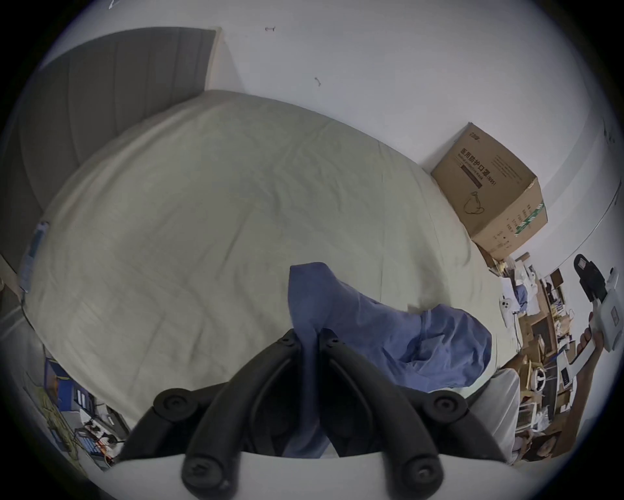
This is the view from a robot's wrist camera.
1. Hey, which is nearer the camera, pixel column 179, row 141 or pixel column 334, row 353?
pixel column 334, row 353
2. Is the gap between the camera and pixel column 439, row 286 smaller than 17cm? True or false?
false
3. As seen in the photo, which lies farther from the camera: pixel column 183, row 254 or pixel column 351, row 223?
pixel column 351, row 223
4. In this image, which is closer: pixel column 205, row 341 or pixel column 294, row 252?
pixel column 205, row 341
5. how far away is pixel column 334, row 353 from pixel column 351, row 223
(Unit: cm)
approximately 30cm
